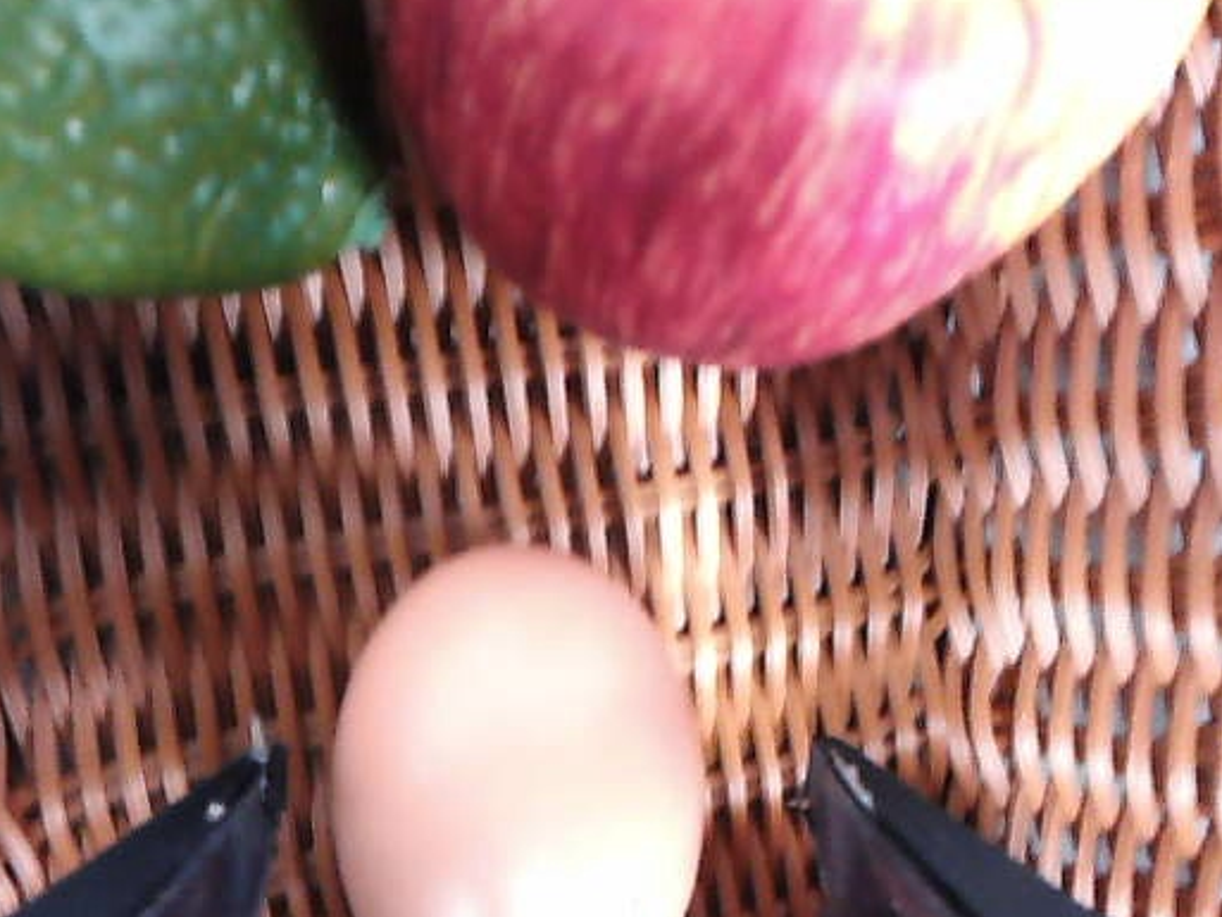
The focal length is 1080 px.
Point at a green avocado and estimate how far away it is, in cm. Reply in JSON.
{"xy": [67, 117], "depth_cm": 9.0}
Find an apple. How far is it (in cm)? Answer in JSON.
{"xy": [730, 153], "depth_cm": 7.7}
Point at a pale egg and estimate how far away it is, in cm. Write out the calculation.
Location: (518, 777)
Opposite edges: (334, 800), (703, 800)
Size in pixels = 703 - 334 = 369 px
Physical size ≈ 4.1 cm
Distance from the camera = focal length × physical size / size in pixels = 1080 × 4.1 / 369 = 12.0 cm
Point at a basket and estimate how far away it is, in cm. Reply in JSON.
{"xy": [79, 539], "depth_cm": 14.0}
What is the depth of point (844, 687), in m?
0.156
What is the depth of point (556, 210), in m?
0.087
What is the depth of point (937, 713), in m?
0.158
